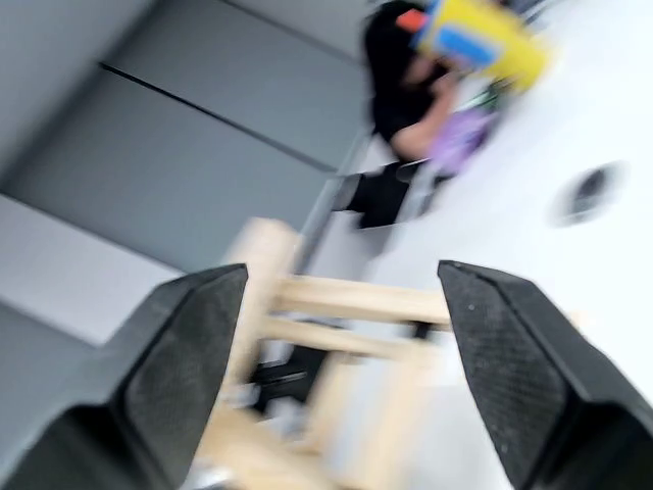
Q: What's the distance to the spot at <465, 335> from the camera position? A rough figure will do.
A: 9 cm
Q: Does the spot at <207, 292> lie beyond 10 cm of the camera? Reply YES or NO.
A: NO
Q: am i right that the spot at <229, 324> is further from camera than the spot at <593, 455>
Reply YES or NO.
A: YES
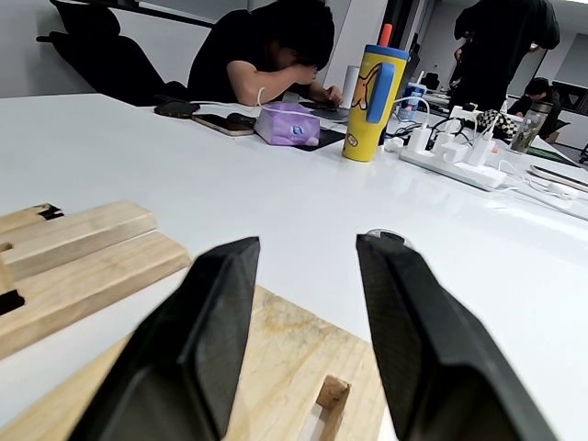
Q: What's the distance to the seat board at <303, 367> from the camera position? A rough figure will do.
A: 15 cm
Q: Does the spot at <104, 258> lie beyond 40 cm of the camera? Reply YES or NO.
A: NO
Q: am i right that the spot at <84, 238> is further from camera than the spot at <302, 351>
Reply YES or NO.
A: YES
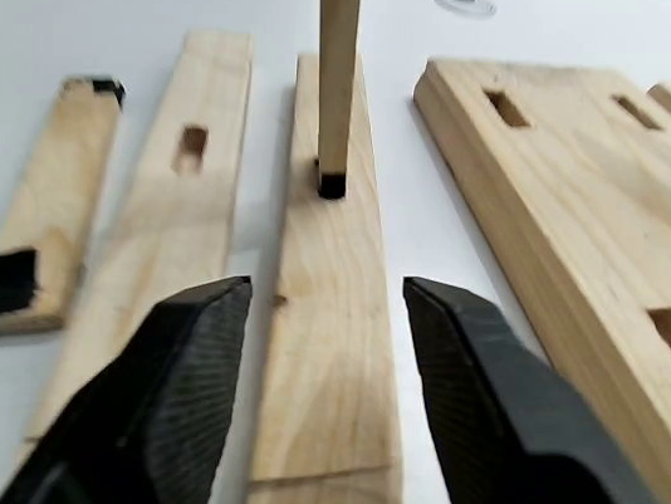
Q: What's the distance to the spot at <300, 152> from the camera position? A rough figure will do.
A: 17 cm
Q: Does the spot at <608, 292> lie beyond 27 cm of the camera? Reply YES or NO.
A: NO
Q: am i right that the spot at <628, 343> is further from camera than the spot at <545, 258>
Reply YES or NO.
A: NO
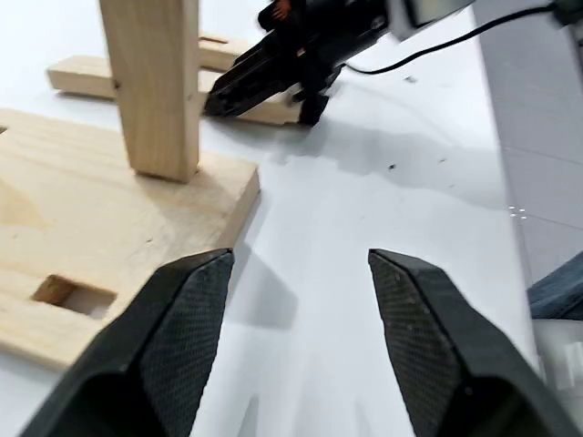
Q: What's the distance to the seat board at <54, 209> from the camera position? A rough figure will do.
A: 15 cm
Q: Does the spot at <148, 116> lie beyond 30 cm of the camera? Reply YES or NO.
A: NO
Q: am i right that the spot at <274, 237> is further from camera than the spot at <234, 344>
Reply YES or NO.
A: YES
